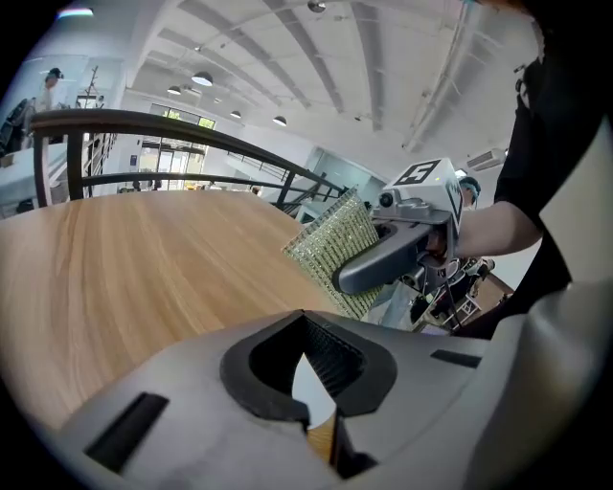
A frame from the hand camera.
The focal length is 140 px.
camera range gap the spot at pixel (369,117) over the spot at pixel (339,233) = 3.260 m
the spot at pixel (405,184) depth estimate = 0.141 m
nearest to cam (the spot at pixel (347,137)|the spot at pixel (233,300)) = the spot at pixel (233,300)
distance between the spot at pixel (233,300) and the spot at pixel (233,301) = 0.002 m
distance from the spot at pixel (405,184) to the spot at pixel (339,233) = 0.114 m
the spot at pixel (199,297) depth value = 0.213 m
